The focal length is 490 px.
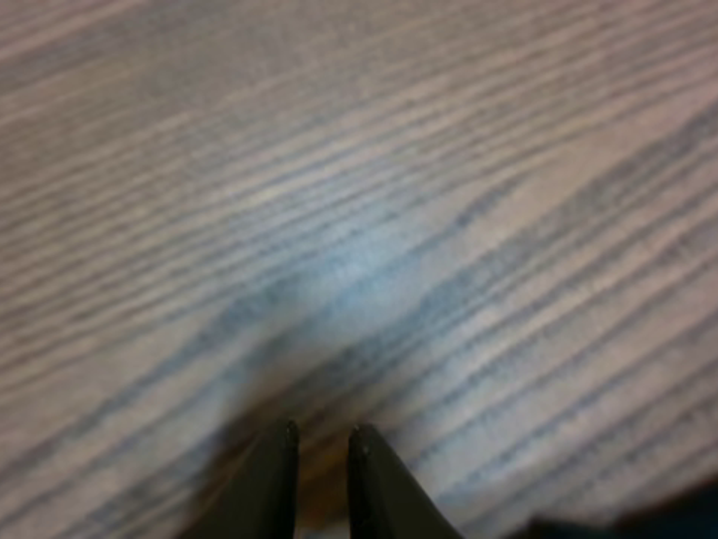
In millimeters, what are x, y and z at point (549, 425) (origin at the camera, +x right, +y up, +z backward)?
(48, -39, -124)

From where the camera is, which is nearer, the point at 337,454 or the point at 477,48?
the point at 337,454

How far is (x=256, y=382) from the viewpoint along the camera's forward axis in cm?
12.2

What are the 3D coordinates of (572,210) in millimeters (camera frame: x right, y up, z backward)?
(58, 16, -137)

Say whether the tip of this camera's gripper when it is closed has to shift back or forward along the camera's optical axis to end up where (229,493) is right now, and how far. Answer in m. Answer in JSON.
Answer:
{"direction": "back", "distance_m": 0.032}

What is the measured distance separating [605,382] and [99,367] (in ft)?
0.42

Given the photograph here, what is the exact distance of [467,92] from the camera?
14.2 cm

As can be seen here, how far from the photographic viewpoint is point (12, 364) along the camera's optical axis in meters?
0.12

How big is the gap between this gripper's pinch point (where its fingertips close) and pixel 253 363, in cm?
3.6

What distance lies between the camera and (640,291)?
13.3 cm

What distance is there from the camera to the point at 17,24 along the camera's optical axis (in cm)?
13.9

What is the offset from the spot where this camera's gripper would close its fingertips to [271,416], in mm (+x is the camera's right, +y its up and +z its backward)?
(-15, -3, -26)

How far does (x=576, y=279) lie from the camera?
0.435 feet

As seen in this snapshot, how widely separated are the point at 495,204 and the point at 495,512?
3.09 inches

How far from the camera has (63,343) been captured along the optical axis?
0.12 m

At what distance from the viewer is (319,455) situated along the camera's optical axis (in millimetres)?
120

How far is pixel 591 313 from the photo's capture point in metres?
0.13

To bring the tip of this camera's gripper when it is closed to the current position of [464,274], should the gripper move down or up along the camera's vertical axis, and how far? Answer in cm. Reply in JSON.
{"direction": "up", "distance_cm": 3.3}

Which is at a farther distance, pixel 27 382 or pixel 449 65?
pixel 449 65

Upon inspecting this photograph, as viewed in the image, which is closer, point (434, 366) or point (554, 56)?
point (434, 366)

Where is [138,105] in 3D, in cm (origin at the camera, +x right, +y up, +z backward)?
(-6.4, 4.7, -13.6)

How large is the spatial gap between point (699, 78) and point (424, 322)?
10.9 centimetres

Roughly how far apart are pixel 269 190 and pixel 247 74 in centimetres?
3.7

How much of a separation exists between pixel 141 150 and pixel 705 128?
0.16m

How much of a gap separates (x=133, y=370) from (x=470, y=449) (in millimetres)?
87
